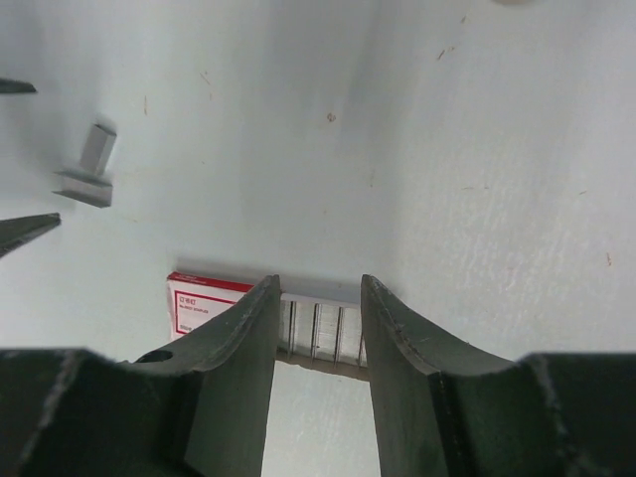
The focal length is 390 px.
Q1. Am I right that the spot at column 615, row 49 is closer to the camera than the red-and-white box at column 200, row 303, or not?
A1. yes

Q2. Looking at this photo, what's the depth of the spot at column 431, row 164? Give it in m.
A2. 0.183 metres

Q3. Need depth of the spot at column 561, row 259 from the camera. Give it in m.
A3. 0.179 metres

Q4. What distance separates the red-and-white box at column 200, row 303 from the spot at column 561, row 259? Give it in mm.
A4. 187 millimetres

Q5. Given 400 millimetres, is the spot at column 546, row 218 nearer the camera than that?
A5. yes

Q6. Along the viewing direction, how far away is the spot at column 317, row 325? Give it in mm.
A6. 215 millimetres

